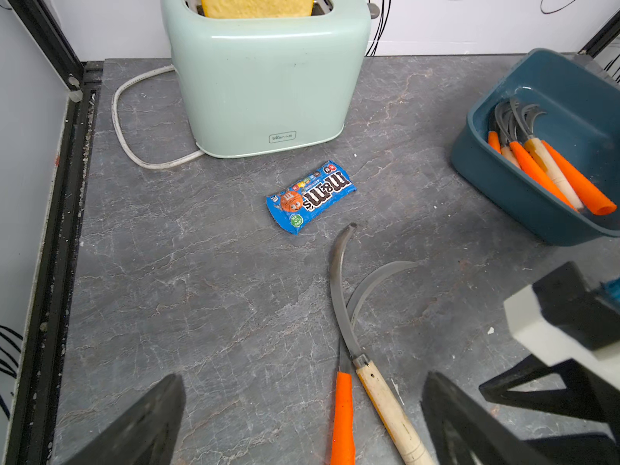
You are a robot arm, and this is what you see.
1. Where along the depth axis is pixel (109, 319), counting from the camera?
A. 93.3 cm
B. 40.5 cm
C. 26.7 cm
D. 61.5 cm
C
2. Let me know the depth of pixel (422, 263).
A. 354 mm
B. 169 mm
A
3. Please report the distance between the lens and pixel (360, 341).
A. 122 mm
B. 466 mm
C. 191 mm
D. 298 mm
D
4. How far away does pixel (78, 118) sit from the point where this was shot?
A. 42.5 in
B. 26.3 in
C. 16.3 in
C
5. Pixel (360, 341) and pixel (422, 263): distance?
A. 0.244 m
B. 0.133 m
B
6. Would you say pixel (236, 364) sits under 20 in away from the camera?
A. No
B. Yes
B
